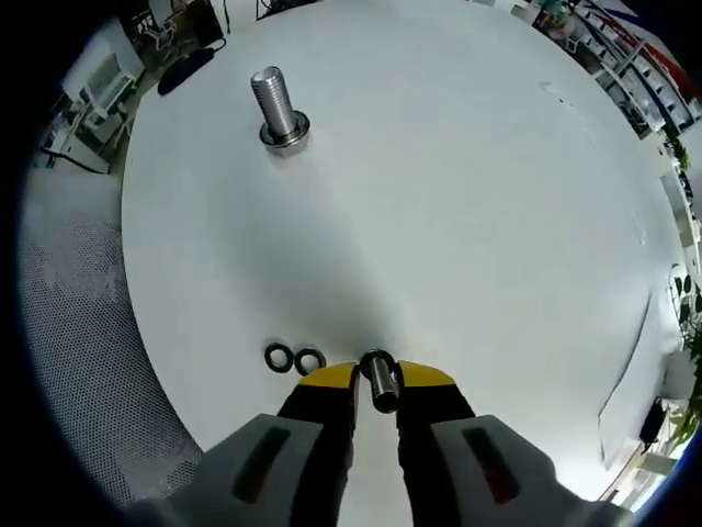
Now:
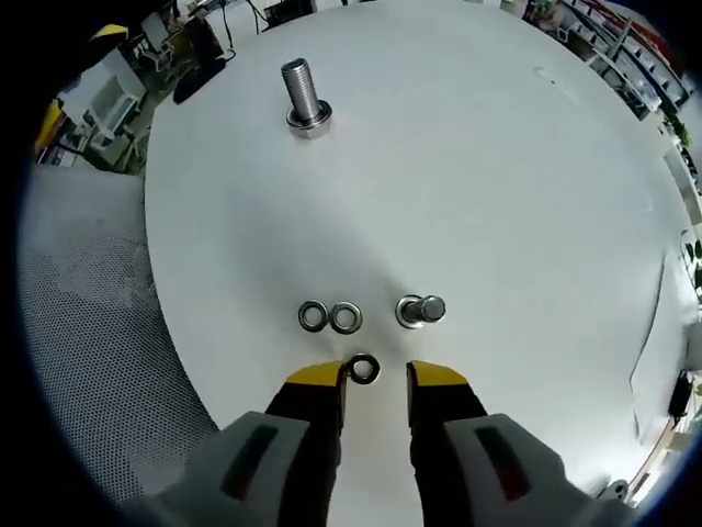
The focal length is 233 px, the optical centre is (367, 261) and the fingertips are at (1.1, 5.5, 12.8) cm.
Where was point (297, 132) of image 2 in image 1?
[272, 150]
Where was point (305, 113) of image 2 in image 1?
[280, 129]
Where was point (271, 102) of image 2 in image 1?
[249, 107]
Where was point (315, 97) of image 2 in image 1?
[290, 111]
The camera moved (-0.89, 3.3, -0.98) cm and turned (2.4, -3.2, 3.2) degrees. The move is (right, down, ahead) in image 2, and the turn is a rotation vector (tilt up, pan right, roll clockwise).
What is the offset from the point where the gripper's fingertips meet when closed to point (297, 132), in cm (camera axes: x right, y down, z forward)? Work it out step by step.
In image 1: (272, 150)
Lens distortion: too large to triangulate
Depth by eye ~ 16.4 cm
Right of the camera ~ -5.7 cm
Down from the camera ~ -10.6 cm
From the fingertips = (right, down, depth) - fingertips = (-5.7, -10.6, 16.4) - (1.1, 5.5, 12.8) = (-6.8, -16.1, 3.6) cm
Between the fingers? no
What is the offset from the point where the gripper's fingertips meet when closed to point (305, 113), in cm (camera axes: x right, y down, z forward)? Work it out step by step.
In image 1: (280, 129)
Lens distortion: too large to triangulate
Depth by eye ~ 14.9 cm
Right of the camera ~ -4.8 cm
Down from the camera ~ -11.5 cm
From the fingertips = (right, down, depth) - fingertips = (-4.8, -11.5, 14.9) - (1.1, 5.5, 12.8) = (-5.9, -17.0, 2.1) cm
Between the fingers? no
